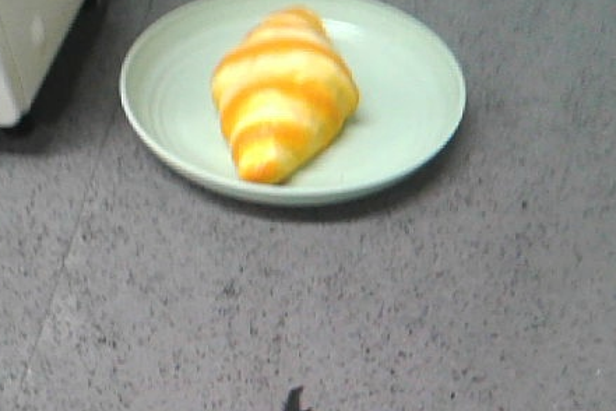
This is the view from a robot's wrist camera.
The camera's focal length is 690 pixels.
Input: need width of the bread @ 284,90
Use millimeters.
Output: 75 mm.
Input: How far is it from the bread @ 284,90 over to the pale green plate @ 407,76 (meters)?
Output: 0.104 m.
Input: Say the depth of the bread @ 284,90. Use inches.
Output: 14.2 in.
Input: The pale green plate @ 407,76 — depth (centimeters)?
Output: 42.5 cm.
